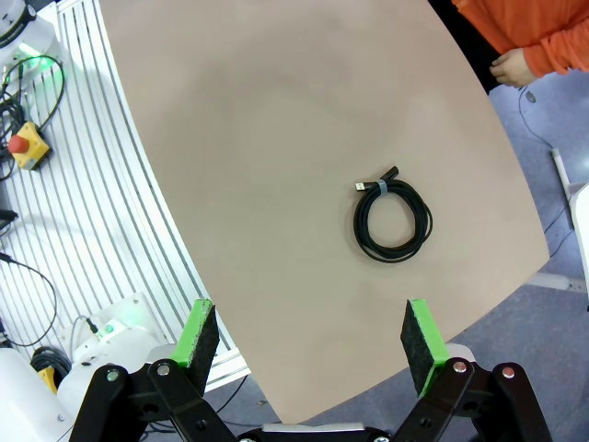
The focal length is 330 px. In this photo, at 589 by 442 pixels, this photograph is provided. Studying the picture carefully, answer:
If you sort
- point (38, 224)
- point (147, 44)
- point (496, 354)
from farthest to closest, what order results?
point (496, 354)
point (38, 224)
point (147, 44)

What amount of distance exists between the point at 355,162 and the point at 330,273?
0.171m

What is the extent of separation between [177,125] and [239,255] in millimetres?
220

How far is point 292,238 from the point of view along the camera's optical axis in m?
0.487

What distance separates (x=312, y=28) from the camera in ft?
1.647

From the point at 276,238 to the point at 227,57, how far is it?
0.987ft

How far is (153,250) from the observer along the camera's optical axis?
0.604 m

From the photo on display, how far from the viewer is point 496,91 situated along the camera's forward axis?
147.9cm

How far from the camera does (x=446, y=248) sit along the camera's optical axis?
510mm

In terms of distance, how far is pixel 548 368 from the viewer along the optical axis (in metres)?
1.459

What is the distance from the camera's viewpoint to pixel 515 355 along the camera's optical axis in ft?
4.717

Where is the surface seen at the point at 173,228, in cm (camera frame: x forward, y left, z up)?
(60.7, 23.3, -0.4)

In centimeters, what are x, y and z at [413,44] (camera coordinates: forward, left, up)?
(52.0, -21.3, 33.0)

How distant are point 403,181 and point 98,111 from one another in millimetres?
625

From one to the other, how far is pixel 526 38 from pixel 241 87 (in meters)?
0.610

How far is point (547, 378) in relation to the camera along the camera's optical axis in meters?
1.456

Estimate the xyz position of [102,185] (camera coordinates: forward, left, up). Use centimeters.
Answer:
(59.9, 39.3, 8.4)

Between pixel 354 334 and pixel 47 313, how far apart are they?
643 mm

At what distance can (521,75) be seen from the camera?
554 mm

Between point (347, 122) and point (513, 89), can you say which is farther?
point (513, 89)

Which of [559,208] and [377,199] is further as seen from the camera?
[559,208]

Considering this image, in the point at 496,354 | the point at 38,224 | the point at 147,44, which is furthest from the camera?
the point at 496,354

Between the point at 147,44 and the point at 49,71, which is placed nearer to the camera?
the point at 147,44
